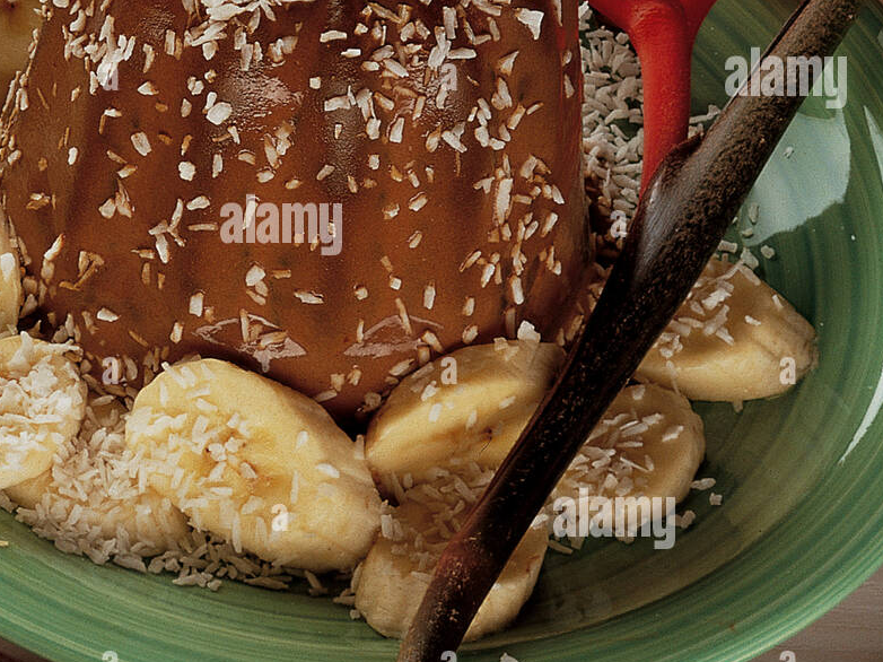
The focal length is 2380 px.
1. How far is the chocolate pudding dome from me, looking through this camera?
479mm
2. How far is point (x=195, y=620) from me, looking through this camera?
465mm
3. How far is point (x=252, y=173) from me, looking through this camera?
484mm
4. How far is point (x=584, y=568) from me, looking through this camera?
488mm
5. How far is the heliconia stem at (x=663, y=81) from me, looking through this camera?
536mm
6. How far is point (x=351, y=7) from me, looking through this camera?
477mm
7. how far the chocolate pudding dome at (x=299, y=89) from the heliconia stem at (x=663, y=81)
100mm
